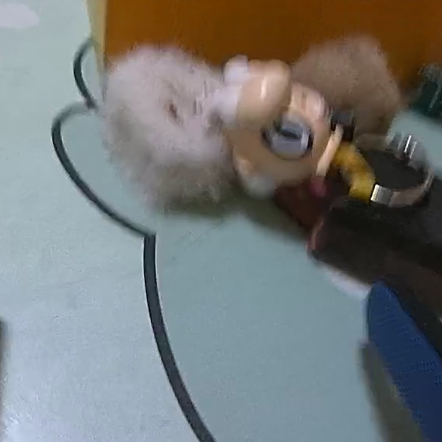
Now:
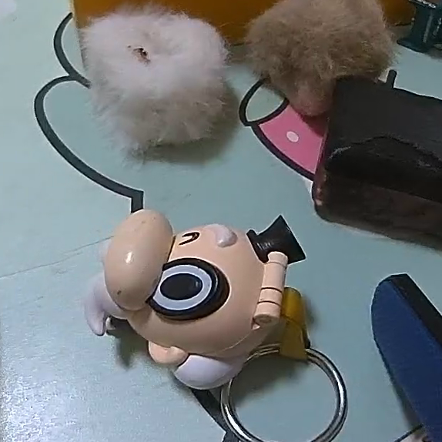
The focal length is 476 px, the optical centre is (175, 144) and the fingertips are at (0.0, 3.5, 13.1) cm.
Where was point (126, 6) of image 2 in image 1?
[150, 48]
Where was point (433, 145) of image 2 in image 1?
[432, 218]
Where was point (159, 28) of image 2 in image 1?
[183, 79]
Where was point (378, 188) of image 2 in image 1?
[370, 242]
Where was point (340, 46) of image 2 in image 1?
[350, 110]
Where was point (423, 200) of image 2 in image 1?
[411, 263]
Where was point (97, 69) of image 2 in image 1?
[121, 111]
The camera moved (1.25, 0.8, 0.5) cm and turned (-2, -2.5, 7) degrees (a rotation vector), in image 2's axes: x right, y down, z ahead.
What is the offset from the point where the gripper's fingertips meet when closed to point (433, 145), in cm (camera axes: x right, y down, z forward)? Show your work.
Same point in image 1: (432, 218)
Lens distortion: too large to triangulate
Depth by eye ≈ 11.4 cm
Right of the camera ≈ 6.9 cm
Down from the camera ≈ 0.0 cm
Offset = (right, down, depth) − fingertips = (6.9, 0.0, 11.4) − (0.0, 3.5, 13.1) = (6.9, -3.5, -1.7) cm
Between the fingers? no
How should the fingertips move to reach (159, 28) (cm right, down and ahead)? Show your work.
Same point in image 1: (183, 79)
Lens distortion: small
Corrected for the turn = (183, 79) rotated by (2, 2.5, -7) degrees = (195, 60)
Parallax in x = 195 − 159 = 36 px
Pixels from centre = 195 − 175 = 20 px
Depth = (focal length × move right − pixels from centre × move ahead) ÷ parallax = (476 × 1.25 − 20 × 0.5) ÷ 36 = (595 − 10) ÷ 36 = 585 ÷ 36 = 16.2 cm
Right of the camera = (x − centre x) × depth ÷ focal length = (159 − 175) × 16.2 ÷ 476 = -0.5 cm
Down from the camera = (y − centre y) × depth ÷ focal length = (28 − 144) × 16.2 ÷ 476 = -3.9 cm
Offset = (right, down, depth) − fingertips = (-0.5, -3.9, 16.2) − (0.0, 3.5, 13.1) = (-0.5, -7.4, 3.1) cm
Between the fingers? no
